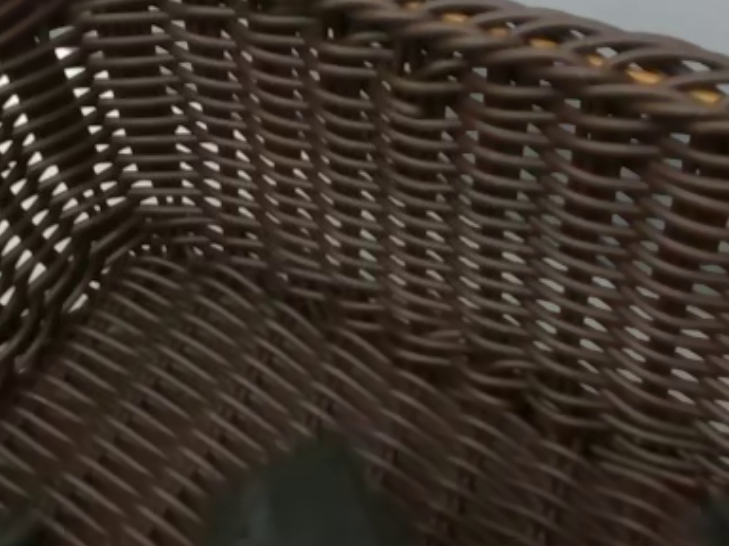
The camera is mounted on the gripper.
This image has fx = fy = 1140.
nearer the camera? the point at x=671, y=416 or the point at x=453, y=12 the point at x=453, y=12
Estimate the distance between the camera and the point at x=118, y=351. Use inches. 13.0 inches
How much distance separates the camera from the point at x=177, y=99 in inches? 11.6 inches
is the point at x=178, y=99 closer than 6 inches to the camera
Yes or no? no
If you stretched a string from the point at x=178, y=99 straight to the point at x=118, y=351, how long would it be in inches? 3.2 inches
camera to the point at x=72, y=427 distance pls
Use inches. 12.5 inches
